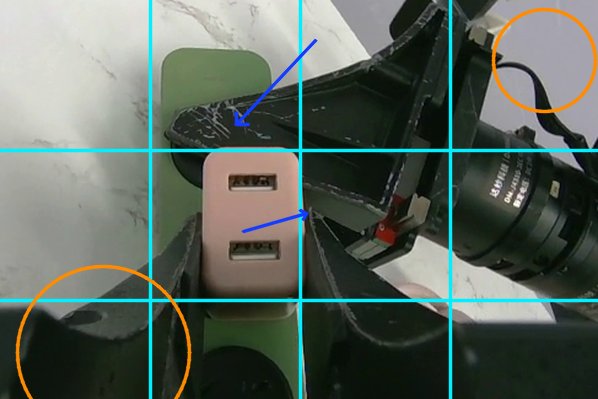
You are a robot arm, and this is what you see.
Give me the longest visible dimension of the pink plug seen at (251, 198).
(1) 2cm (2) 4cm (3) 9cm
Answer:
2
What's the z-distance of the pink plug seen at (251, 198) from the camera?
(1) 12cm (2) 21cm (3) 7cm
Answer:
1
